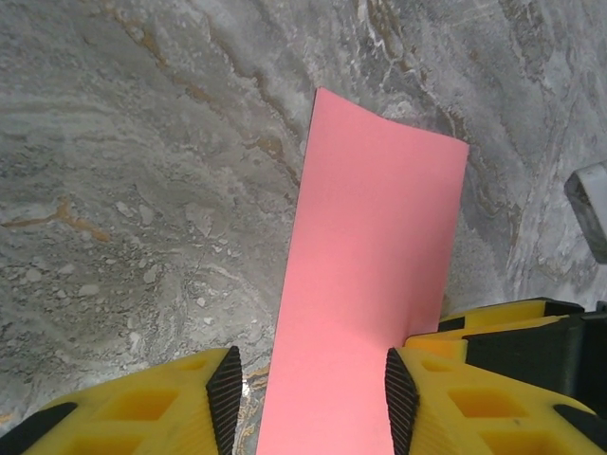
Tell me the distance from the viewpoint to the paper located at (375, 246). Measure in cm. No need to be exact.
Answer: 16 cm
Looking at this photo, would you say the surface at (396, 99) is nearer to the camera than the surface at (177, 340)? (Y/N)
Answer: N
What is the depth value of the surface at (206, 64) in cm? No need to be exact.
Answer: 11 cm
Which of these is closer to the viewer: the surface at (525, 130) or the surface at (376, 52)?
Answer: the surface at (376, 52)
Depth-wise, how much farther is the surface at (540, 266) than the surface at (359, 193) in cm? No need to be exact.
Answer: 15 cm
